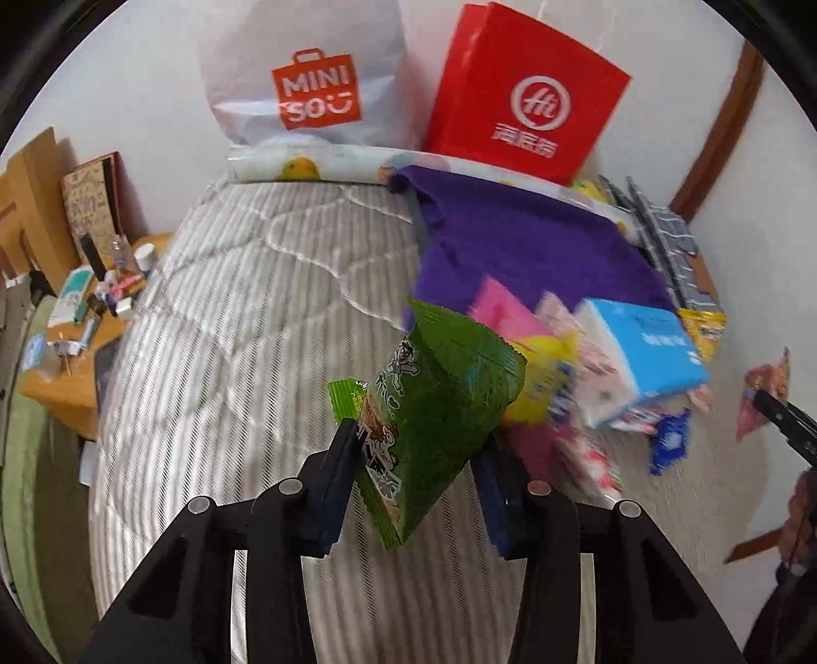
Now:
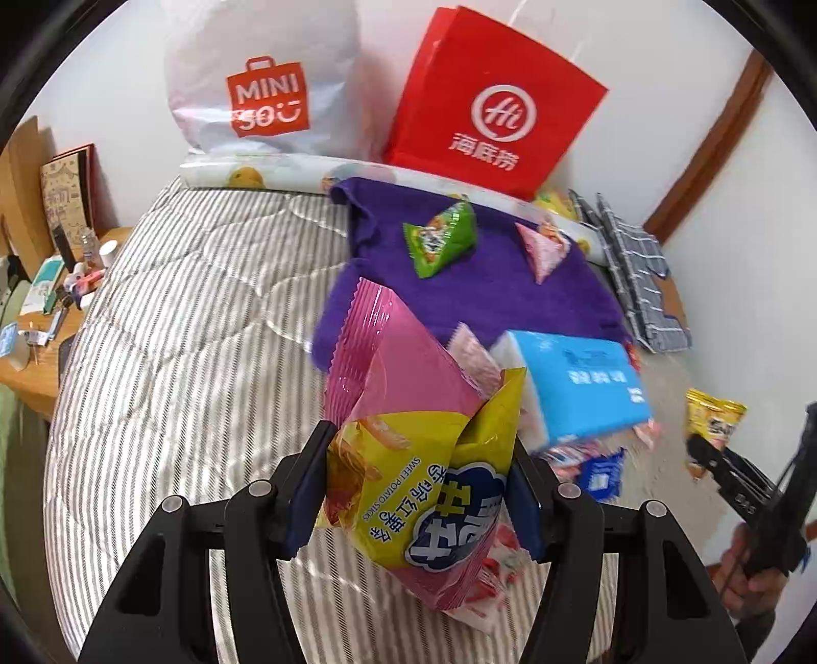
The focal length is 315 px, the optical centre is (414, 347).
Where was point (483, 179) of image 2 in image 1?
[526, 166]
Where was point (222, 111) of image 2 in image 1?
[268, 104]
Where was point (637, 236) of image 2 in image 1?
[665, 217]
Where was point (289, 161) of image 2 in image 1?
[344, 151]
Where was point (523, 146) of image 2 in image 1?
[560, 134]
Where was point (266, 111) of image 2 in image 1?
[316, 103]
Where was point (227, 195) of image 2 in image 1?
[281, 187]
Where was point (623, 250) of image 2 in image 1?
[658, 229]
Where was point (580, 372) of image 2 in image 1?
[650, 335]
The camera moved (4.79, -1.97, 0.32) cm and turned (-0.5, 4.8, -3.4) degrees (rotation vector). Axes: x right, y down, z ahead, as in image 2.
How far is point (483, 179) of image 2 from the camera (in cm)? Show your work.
In image 1: (526, 166)
Lens distortion: too large to triangulate
Depth by eye ≈ 39.2 cm
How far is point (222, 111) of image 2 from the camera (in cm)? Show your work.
In image 1: (268, 104)
Lens distortion: too large to triangulate
Depth by eye ≈ 22.0 cm
